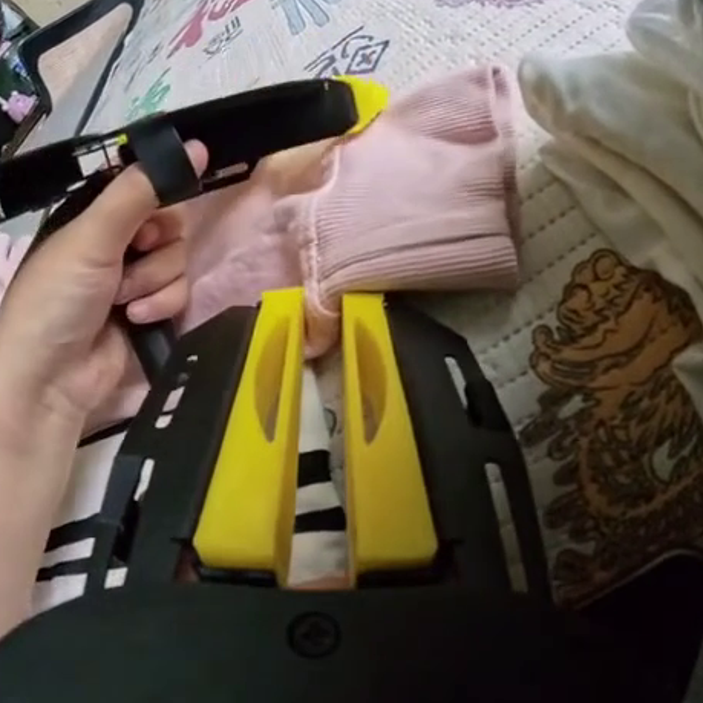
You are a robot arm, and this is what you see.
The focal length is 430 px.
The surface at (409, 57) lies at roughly 215 millimeters from the camera.
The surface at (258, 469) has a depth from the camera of 74 millimeters.
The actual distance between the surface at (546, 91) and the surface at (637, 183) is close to 40 millimeters.
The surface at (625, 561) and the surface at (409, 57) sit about 263 millimeters from each other.
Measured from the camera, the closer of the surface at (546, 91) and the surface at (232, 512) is the surface at (232, 512).
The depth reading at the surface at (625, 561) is 109 millimeters.
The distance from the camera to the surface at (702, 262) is 93 millimeters.
